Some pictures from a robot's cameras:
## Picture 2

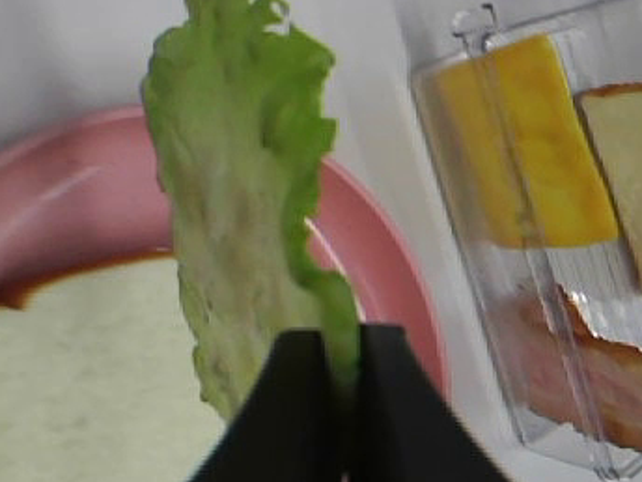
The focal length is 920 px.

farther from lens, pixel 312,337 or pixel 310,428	pixel 312,337
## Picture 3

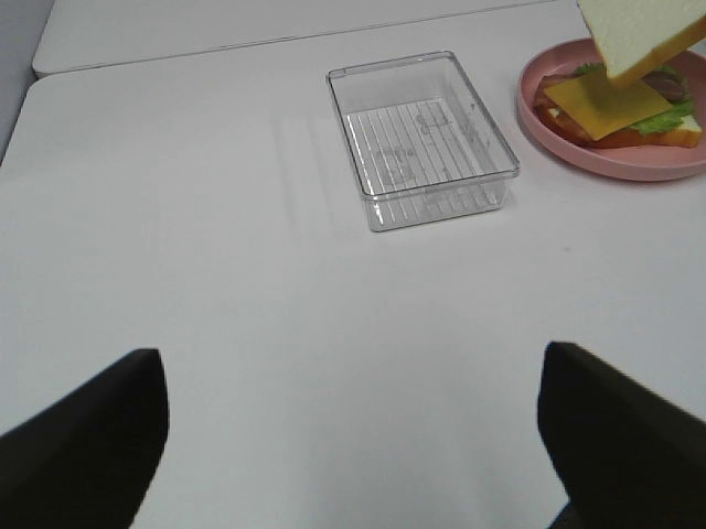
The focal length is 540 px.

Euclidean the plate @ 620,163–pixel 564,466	16.8 in
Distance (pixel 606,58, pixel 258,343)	14.8 in
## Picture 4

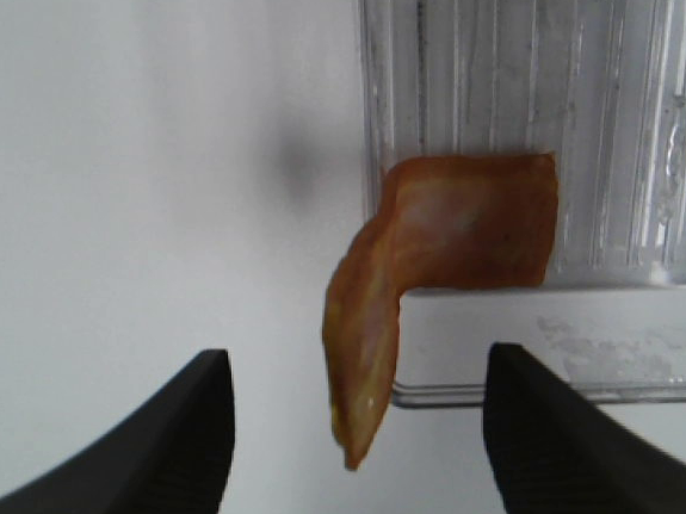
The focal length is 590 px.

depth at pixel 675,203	7.1 in
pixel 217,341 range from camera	8.1 in
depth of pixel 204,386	4.0 in
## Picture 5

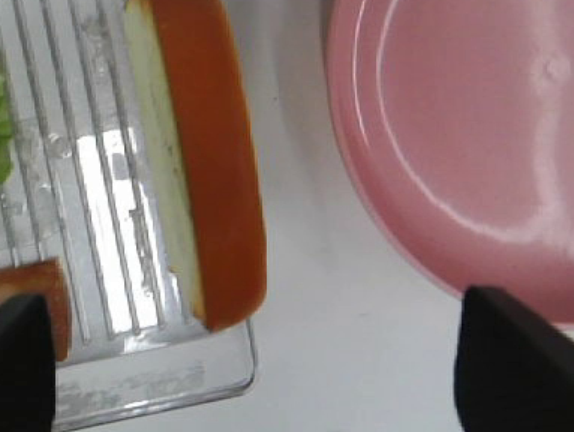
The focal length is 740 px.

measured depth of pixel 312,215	12.8 in
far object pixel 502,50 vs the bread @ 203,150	pixel 502,50
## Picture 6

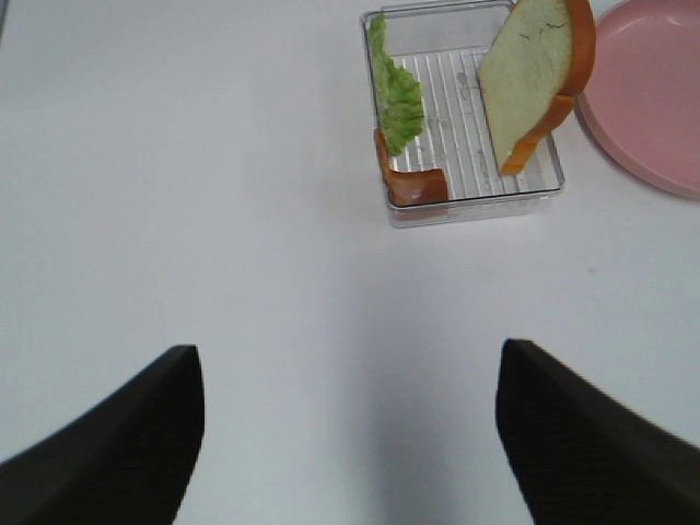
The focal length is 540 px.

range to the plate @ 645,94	18.9 in
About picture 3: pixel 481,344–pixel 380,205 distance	5.5 in
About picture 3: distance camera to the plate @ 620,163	18.7 in
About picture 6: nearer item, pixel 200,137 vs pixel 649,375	pixel 649,375
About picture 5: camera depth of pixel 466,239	12.9 in
